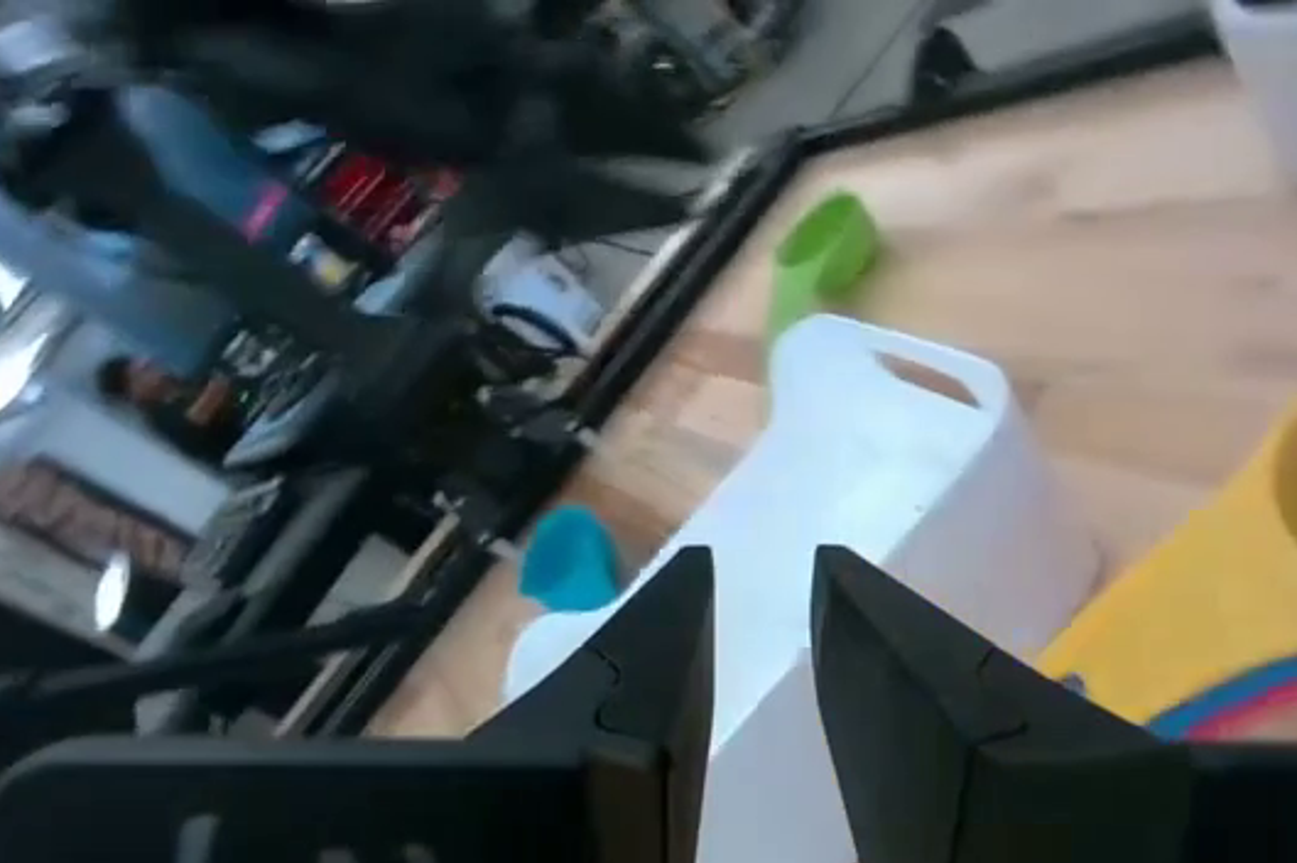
depth from camera for the green cup near (829, 248)
Report lengths in m.
0.477 m
Figure out the length of the green cup near (829, 248). Report lengths in m.
0.096 m
Estimate the distance that separates the green cup near (829, 248) and the blue cup near (572, 560). Report lengths in m.
0.245 m
Give me the depth of the blue cup near (572, 560). Report lengths in m.
0.478 m
